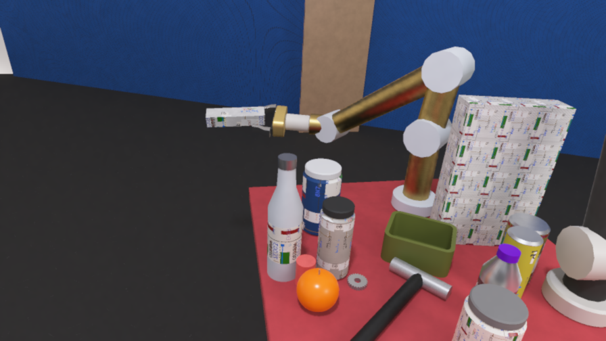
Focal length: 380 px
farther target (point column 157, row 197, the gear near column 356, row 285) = point column 157, row 197
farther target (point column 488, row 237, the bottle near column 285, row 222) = point column 488, row 237
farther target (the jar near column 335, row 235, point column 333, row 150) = point column 333, row 150
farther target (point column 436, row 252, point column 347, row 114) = point column 347, row 114
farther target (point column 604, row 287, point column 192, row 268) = point column 192, row 268
